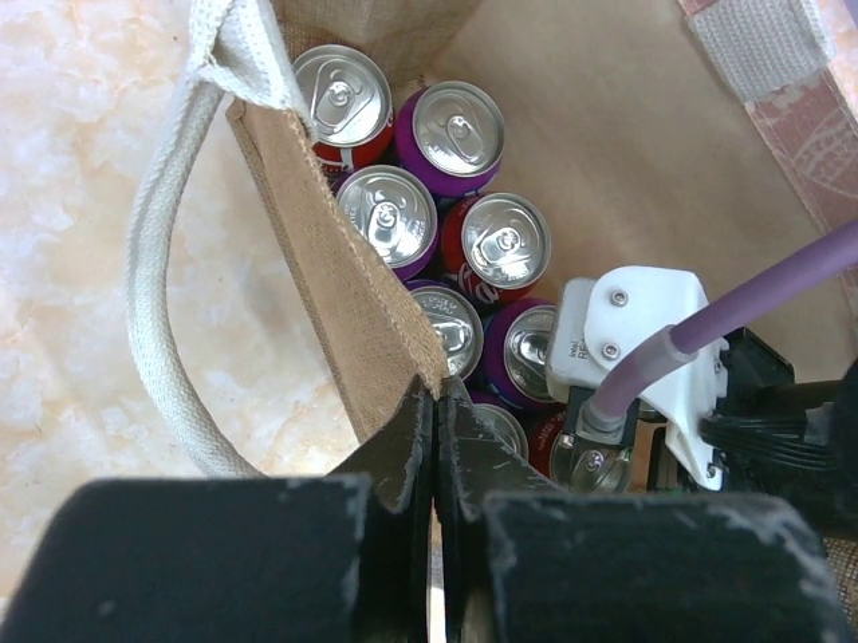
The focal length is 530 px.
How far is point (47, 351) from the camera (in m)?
0.32
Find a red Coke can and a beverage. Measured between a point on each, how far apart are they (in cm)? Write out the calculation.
Red Coke can: pixel (496, 237), depth ≈ 28.1 cm
Beverage: pixel (343, 86), depth ≈ 26.4 cm
Difference in the image plane ≈ 10.8 cm
Depth difference = 28.1 - 26.4 = 1.7 cm
Straight-line distance = √(difference in the image plane² + depth difference²) = √(10.8² + 1.7²) = 10.9 cm
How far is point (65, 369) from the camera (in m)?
0.32
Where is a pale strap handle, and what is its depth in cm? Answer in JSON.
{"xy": [236, 56], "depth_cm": 12.3}
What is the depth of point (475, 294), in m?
0.29
